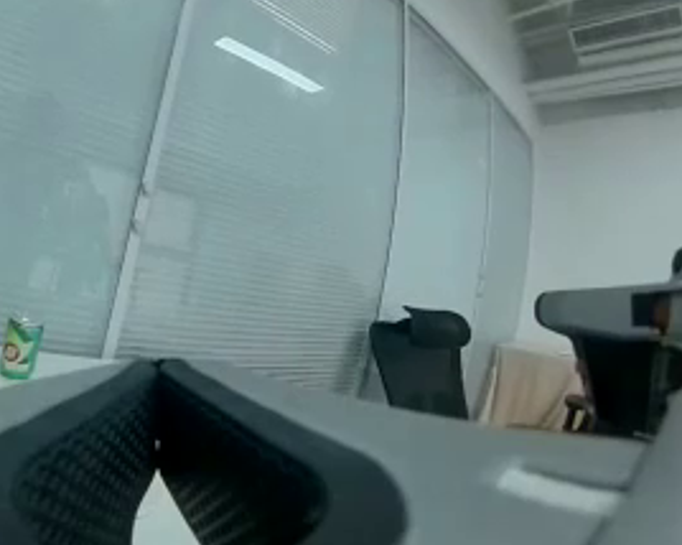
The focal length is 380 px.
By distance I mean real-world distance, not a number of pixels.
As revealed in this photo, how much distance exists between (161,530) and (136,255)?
2.067 feet

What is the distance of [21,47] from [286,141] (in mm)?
820

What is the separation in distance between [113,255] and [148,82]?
1.488ft

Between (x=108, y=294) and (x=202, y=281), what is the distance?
266mm

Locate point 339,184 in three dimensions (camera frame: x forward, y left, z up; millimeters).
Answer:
(1398, -5, 307)

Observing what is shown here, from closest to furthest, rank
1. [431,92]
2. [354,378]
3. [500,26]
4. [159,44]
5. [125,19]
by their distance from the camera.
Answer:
[125,19] → [159,44] → [354,378] → [431,92] → [500,26]

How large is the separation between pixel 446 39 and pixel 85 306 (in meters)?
2.25

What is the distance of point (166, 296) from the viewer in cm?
92.4

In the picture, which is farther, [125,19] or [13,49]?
[125,19]

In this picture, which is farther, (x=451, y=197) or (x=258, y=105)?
(x=451, y=197)

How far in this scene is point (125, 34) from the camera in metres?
0.71

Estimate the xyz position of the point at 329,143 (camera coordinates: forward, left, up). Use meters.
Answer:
(1.334, 0.022, 0.440)

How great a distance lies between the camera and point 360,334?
162.2 centimetres

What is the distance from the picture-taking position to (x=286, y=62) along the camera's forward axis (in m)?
1.14

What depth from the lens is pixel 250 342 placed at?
1.18 meters

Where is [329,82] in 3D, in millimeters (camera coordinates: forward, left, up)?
(1309, 3, 663)

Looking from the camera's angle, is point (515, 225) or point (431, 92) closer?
point (431, 92)

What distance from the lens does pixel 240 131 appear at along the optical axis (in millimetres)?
1028

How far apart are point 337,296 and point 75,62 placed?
1.15 meters

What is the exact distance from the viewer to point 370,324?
1609 mm

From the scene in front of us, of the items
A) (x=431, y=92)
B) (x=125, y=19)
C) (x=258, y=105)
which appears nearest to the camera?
(x=125, y=19)

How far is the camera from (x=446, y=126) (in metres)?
2.07

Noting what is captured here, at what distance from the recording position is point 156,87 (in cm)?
80.5
